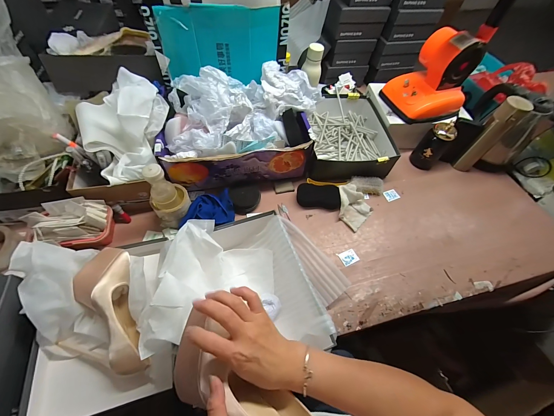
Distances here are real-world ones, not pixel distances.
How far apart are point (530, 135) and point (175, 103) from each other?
1.016 meters

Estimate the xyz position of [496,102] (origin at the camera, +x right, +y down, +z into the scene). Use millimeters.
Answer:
(694, -334, 774)

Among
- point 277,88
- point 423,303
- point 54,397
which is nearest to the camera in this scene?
point 54,397

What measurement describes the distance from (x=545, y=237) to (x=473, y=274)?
0.318 metres

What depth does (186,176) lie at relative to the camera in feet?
2.125

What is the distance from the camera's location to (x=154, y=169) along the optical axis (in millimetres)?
513

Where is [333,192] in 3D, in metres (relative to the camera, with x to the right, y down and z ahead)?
(0.160, -0.045, 0.700)

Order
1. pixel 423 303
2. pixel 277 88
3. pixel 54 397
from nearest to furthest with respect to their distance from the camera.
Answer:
pixel 54 397
pixel 423 303
pixel 277 88

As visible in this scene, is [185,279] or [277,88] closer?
[185,279]

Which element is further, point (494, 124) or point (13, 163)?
point (494, 124)

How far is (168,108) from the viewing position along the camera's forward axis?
0.614 metres

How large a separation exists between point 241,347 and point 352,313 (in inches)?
13.73

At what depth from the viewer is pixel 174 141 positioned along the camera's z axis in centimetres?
62.5

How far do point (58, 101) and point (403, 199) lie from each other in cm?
102.2

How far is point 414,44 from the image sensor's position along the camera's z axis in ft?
2.938

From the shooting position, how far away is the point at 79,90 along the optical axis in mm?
735

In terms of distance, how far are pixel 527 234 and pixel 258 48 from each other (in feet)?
3.121

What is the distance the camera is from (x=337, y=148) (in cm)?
80.9

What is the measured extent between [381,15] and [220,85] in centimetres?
64.3

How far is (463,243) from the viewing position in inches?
26.28

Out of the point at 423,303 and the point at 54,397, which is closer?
the point at 54,397

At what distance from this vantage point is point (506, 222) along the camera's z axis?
2.321 feet

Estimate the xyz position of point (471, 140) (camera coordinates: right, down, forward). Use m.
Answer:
(0.591, -0.204, 0.743)
